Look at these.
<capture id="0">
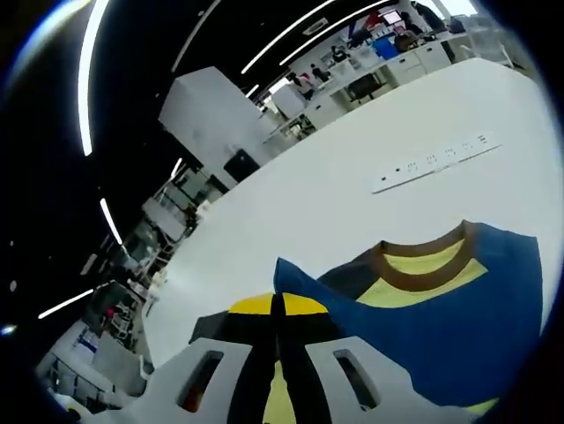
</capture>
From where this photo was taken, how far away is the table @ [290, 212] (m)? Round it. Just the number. 0.5
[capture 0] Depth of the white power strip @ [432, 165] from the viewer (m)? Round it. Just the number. 0.2
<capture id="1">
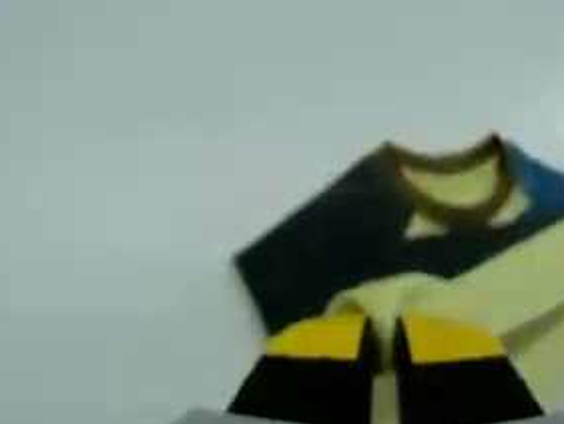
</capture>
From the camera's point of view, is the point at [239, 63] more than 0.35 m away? Nope.
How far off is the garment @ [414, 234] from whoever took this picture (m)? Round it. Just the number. 0.3
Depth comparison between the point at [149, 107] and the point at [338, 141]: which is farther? point at [338, 141]
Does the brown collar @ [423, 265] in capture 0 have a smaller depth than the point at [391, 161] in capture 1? Yep.
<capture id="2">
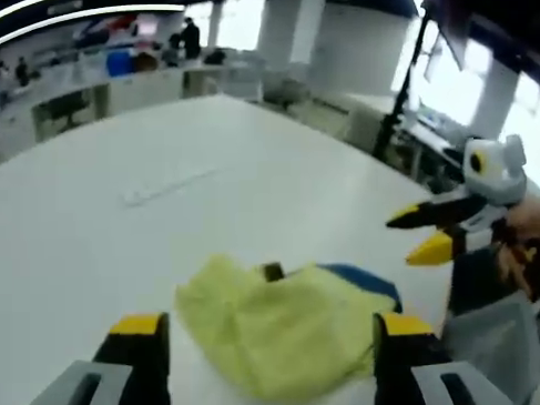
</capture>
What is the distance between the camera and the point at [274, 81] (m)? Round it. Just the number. 3.2
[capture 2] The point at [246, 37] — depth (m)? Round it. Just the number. 4.9
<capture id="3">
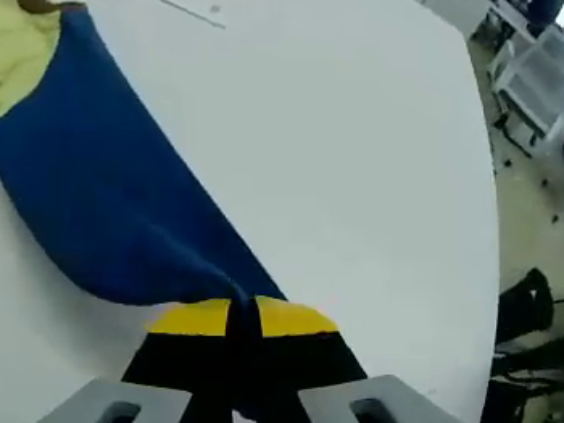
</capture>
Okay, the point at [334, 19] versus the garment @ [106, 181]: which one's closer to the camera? garment @ [106, 181]
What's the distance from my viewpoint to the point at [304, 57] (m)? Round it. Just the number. 0.4
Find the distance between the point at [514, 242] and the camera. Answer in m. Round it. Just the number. 1.7
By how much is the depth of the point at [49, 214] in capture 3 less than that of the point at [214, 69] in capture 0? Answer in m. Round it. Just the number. 2.4
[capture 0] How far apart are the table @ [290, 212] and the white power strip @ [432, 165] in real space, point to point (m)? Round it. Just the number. 0.3
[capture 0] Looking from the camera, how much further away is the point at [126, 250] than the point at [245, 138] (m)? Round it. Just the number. 2.7
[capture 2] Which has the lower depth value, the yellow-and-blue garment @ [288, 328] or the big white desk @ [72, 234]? yellow-and-blue garment
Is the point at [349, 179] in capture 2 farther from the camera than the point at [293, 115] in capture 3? Yep.
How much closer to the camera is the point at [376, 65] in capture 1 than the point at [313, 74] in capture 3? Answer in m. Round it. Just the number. 0.1
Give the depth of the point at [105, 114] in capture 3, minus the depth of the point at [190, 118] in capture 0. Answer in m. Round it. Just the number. -2.3
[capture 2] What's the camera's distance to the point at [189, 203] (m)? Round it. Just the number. 0.4
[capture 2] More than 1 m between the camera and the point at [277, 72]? Yep.
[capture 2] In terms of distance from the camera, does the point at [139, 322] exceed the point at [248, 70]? Nope.
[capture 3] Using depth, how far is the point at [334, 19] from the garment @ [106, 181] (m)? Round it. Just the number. 0.5
